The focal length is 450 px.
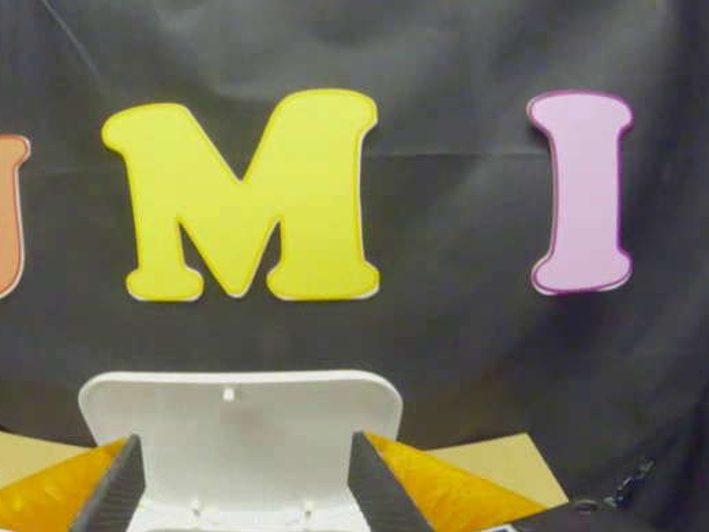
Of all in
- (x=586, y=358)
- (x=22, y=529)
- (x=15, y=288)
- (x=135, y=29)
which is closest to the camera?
(x=22, y=529)

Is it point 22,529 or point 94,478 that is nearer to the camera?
point 22,529

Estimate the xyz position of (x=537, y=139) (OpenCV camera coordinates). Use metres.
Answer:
(0.251, -0.179, 0.514)

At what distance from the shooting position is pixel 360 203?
1.766 feet

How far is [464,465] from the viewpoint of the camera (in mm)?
683

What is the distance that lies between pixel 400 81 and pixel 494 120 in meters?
0.133

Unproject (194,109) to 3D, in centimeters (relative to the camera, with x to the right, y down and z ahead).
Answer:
(-19.2, -22.4, 48.5)

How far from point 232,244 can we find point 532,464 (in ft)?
2.223

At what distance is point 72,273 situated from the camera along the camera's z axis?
1.725 feet

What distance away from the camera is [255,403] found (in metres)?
0.222

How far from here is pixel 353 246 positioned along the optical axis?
21.78 inches

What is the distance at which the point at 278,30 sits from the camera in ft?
1.530

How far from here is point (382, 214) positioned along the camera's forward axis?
21.42 inches

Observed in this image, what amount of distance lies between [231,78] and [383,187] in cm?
24.5

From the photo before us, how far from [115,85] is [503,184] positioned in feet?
1.740

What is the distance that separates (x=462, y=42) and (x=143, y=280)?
563 mm

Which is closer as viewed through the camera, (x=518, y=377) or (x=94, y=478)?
(x=94, y=478)

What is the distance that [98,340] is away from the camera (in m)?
0.558

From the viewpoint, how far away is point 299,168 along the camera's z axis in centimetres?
51.9

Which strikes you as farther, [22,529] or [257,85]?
[257,85]

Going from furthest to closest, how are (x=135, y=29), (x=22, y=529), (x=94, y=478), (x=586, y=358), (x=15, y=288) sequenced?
1. (x=586, y=358)
2. (x=15, y=288)
3. (x=135, y=29)
4. (x=94, y=478)
5. (x=22, y=529)

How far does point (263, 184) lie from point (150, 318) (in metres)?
0.267

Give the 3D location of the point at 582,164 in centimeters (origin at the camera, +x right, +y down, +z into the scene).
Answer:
(31.6, -14.5, 51.0)
